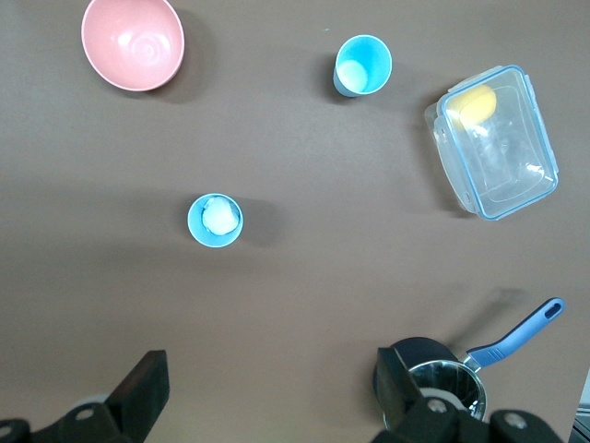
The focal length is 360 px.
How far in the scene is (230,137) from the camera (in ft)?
1.824

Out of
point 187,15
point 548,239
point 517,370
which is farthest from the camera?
point 517,370

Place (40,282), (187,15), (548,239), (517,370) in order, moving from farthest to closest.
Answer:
(517,370) > (548,239) > (40,282) > (187,15)

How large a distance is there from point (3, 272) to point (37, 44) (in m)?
0.355

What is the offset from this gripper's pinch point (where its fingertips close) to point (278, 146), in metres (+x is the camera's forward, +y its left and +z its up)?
(0.400, 0.018, 0.181)

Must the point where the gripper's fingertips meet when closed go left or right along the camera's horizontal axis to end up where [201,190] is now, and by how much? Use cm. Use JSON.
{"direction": "left", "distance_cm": 14.1}

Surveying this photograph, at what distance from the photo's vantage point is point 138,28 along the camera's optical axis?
513 mm

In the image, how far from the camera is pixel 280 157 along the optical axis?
1.858ft

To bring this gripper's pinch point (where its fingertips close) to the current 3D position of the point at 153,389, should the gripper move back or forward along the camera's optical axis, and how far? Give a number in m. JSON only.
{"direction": "back", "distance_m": 0.030}

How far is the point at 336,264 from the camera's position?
1.981 ft

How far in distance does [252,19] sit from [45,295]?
0.547m

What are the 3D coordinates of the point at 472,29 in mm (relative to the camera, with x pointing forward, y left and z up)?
(554, -275, 304)

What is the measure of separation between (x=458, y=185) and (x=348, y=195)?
17.0 centimetres

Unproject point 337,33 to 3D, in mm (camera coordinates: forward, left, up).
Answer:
(541, -62, 289)

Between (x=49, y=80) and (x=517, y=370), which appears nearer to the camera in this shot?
(x=49, y=80)

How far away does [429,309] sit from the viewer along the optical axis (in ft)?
2.070

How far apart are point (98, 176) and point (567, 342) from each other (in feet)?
2.866

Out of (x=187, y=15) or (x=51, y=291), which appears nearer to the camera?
(x=187, y=15)

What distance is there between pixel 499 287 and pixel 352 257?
27.5 centimetres

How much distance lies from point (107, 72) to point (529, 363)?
868 millimetres

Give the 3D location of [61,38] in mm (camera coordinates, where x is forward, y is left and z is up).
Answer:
(514, 343, 268)

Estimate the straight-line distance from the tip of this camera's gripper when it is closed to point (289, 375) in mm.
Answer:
516

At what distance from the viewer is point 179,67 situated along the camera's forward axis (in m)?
0.533

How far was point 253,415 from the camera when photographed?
644mm

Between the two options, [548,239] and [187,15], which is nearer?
[187,15]

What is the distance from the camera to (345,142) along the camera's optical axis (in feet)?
1.870

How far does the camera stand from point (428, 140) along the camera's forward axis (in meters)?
0.580
